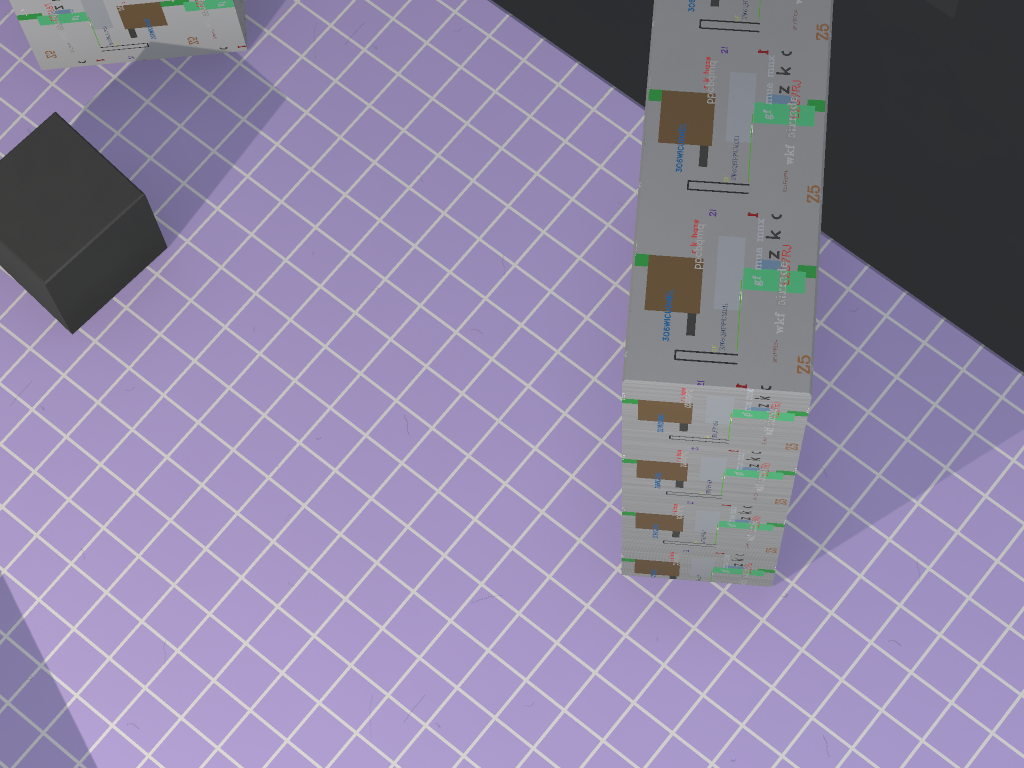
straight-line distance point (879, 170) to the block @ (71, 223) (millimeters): 512
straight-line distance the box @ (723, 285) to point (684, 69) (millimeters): 76
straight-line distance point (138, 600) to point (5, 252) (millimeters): 145
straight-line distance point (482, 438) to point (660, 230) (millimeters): 221
